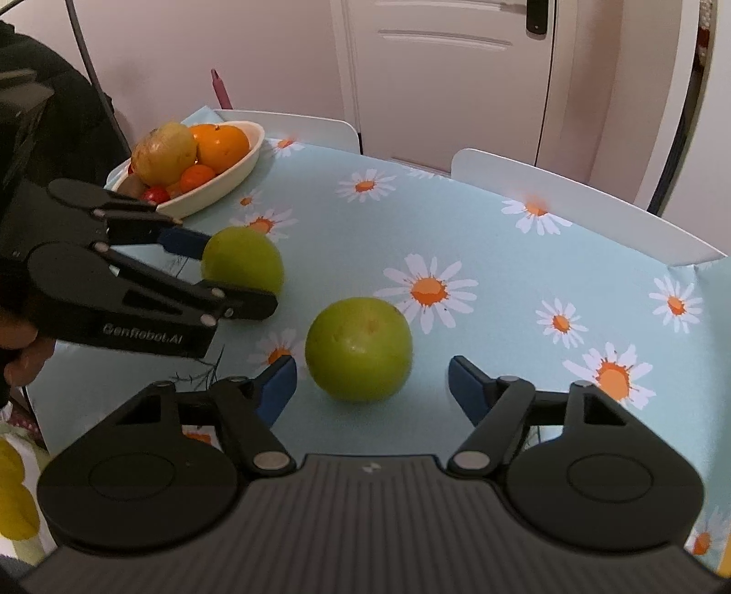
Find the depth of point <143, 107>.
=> Approximately 66.2cm
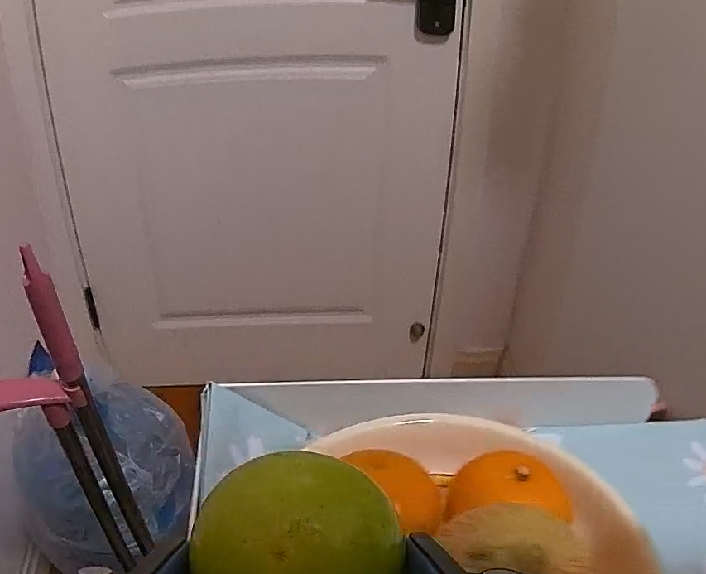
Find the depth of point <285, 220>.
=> Approximately 123.3cm
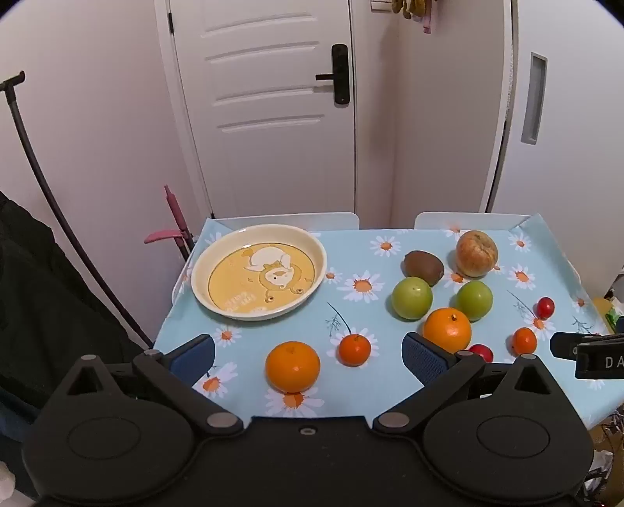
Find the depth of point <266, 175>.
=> Approximately 135.2cm
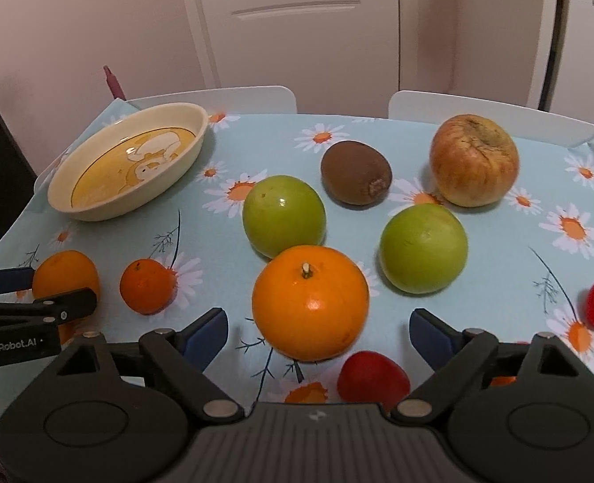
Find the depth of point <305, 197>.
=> Approximately 19.7cm
